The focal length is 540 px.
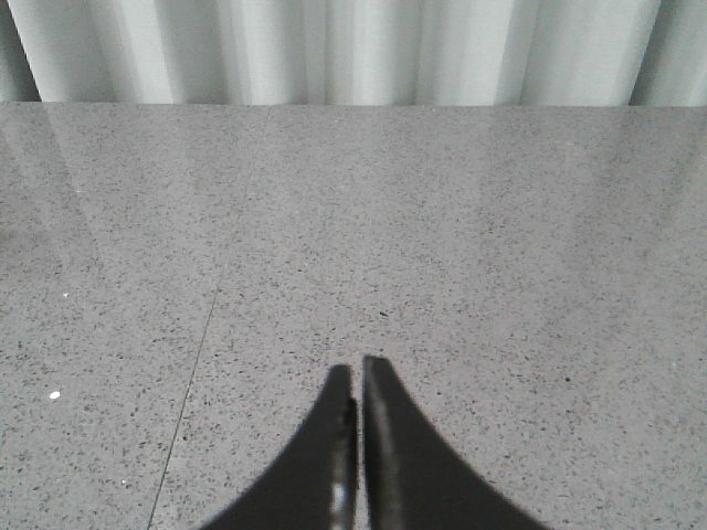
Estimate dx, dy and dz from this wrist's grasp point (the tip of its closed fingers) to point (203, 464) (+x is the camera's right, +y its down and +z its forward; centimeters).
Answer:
(-8.3, 8.4, 18.4)

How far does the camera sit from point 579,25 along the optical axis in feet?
2.053

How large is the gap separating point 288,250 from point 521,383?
0.207 metres

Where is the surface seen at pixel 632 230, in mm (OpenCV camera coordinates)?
(245, -19, 475)

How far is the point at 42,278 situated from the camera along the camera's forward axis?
416 mm

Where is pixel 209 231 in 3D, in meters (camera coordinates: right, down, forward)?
(-0.120, -0.018, 0.465)

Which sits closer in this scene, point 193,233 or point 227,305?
point 227,305

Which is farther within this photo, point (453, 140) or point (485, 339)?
point (453, 140)

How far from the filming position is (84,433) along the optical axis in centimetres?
31.4

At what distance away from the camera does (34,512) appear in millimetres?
278

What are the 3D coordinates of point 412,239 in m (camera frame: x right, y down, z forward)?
(0.053, -0.011, 0.461)

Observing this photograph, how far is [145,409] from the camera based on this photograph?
1.072 ft

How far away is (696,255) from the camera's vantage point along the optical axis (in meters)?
0.449

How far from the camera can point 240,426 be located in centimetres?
31.8

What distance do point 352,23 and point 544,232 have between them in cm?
32.6

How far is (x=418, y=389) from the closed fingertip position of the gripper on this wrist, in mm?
233

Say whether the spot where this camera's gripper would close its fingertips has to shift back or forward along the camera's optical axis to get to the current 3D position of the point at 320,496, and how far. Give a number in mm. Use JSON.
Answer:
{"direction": "back", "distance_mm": 49}

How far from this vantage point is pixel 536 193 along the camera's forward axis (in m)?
0.520

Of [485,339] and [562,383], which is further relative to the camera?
[485,339]

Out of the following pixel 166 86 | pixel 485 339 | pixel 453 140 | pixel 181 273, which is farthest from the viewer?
pixel 166 86

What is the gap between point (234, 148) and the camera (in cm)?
58.3

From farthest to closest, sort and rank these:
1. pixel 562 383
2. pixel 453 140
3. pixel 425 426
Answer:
pixel 453 140 > pixel 562 383 > pixel 425 426

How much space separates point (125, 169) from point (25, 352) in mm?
238

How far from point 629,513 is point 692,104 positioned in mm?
580

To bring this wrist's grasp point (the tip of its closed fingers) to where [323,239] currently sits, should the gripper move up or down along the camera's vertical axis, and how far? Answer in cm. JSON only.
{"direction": "up", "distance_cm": 4.3}

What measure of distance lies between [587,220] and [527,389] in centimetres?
20.9

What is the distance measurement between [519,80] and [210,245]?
0.444 m
